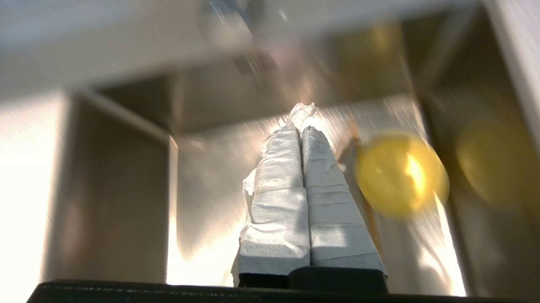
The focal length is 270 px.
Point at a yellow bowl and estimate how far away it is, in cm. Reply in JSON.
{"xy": [400, 171], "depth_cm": 42.8}
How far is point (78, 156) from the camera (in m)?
0.372
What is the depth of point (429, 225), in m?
0.405
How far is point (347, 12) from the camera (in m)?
0.302
